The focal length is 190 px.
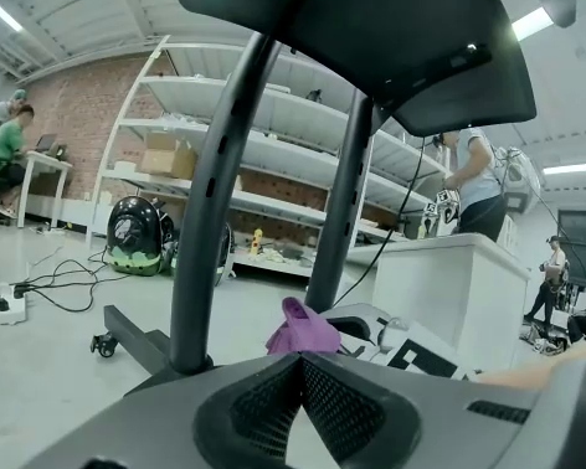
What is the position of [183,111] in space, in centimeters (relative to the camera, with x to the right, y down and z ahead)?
(-112.7, -131.8, 166.3)

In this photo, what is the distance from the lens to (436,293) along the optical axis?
1.091 ft

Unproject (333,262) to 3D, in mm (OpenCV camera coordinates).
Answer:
(64, 43, 289)

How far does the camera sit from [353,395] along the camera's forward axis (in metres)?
0.055

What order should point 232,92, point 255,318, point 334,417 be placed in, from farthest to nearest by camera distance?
point 255,318, point 232,92, point 334,417

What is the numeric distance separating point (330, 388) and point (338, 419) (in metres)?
0.015

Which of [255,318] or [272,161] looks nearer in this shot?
[255,318]

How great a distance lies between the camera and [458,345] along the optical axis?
0.240 metres

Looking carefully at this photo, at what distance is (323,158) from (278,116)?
66.7cm

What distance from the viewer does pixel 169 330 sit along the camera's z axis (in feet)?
1.539

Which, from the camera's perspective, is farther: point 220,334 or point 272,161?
point 272,161

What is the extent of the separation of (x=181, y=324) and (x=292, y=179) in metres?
1.897

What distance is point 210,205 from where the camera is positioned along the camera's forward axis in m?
0.196

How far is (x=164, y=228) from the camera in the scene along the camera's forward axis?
1050 mm

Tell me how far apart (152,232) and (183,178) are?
550mm

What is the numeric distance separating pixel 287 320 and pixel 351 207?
19.5cm

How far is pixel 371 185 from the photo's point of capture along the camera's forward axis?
5.221ft

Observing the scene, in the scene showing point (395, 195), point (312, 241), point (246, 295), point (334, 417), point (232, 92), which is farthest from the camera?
point (312, 241)

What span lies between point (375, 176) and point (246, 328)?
142.9 centimetres

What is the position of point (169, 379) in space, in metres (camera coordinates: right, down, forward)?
(-0.155, 0.172, 0.165)

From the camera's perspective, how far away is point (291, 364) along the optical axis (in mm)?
86

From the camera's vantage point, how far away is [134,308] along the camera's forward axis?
521 mm

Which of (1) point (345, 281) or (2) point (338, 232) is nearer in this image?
(2) point (338, 232)
